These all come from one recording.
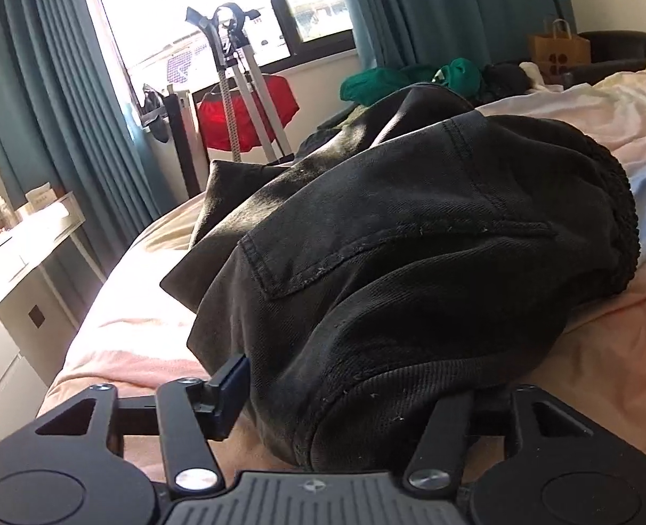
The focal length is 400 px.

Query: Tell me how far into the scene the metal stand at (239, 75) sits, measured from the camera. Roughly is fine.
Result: Approx. 121 centimetres.
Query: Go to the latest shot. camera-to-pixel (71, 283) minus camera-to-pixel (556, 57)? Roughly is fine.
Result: Approx. 32 centimetres.
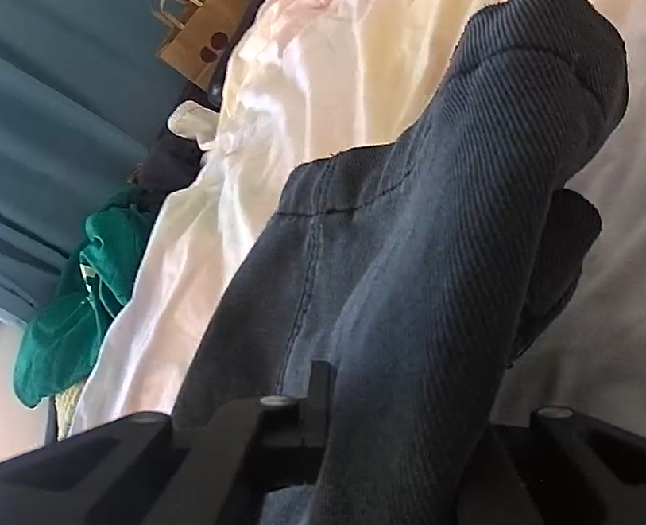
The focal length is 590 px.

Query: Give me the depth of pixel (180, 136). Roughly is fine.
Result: Approx. 132 centimetres.
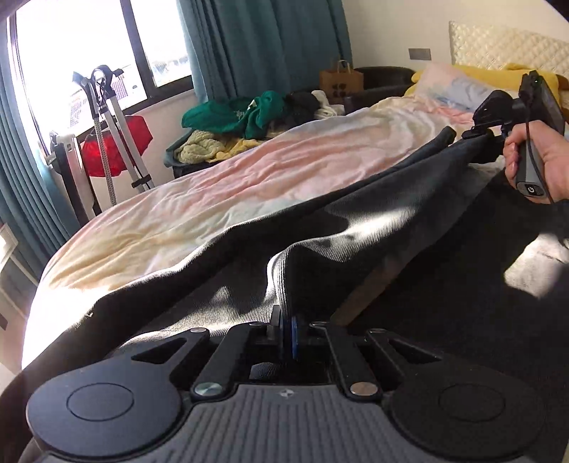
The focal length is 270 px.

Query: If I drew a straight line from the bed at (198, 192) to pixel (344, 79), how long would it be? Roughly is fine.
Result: Approx. 158 centimetres.
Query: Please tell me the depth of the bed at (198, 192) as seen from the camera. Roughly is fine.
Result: Approx. 48 centimetres.
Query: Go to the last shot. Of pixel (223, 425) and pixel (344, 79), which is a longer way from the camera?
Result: Pixel (344, 79).
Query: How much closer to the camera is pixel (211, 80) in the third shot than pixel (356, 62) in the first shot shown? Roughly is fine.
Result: 38 centimetres.
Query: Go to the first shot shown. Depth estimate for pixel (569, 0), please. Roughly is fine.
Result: Approx. 153 centimetres.
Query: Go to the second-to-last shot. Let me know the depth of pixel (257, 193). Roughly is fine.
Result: Approx. 44 centimetres.
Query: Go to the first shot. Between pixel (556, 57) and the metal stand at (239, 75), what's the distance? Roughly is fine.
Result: Approx. 143 centimetres.
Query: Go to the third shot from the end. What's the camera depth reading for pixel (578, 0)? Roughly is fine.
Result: Approx. 148 centimetres.
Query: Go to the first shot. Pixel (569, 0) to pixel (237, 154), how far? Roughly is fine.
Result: Approx. 202 centimetres.
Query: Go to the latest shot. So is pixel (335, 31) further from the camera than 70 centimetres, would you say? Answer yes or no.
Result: Yes.
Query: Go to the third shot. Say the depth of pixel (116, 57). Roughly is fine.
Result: Approx. 111 centimetres.
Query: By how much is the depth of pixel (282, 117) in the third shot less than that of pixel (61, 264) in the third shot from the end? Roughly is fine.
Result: 44 centimetres.
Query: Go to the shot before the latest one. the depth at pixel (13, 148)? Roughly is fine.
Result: Approx. 149 centimetres.
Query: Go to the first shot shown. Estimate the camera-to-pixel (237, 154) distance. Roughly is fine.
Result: Approx. 121 centimetres.
